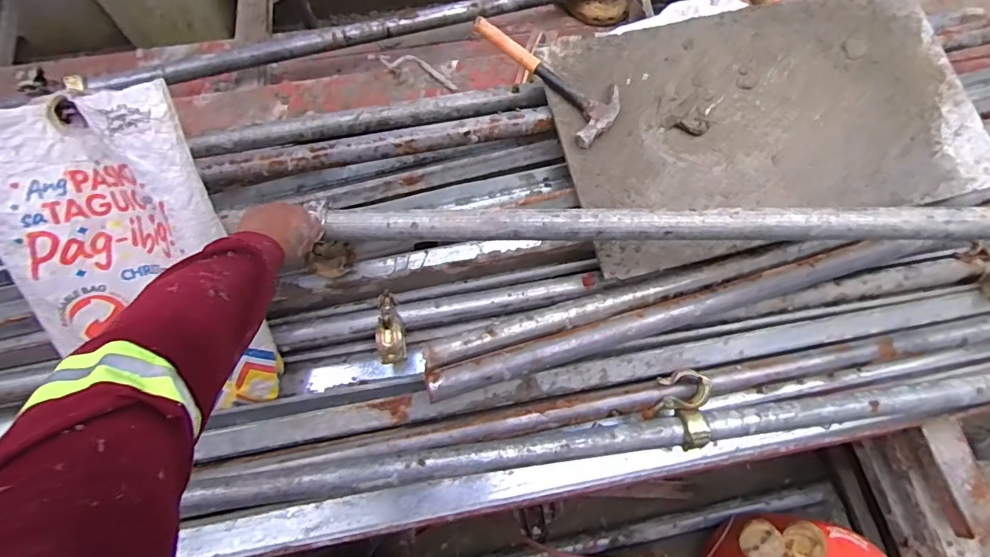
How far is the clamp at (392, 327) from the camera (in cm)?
88.3
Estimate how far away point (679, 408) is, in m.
0.831
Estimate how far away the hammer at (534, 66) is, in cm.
92.5
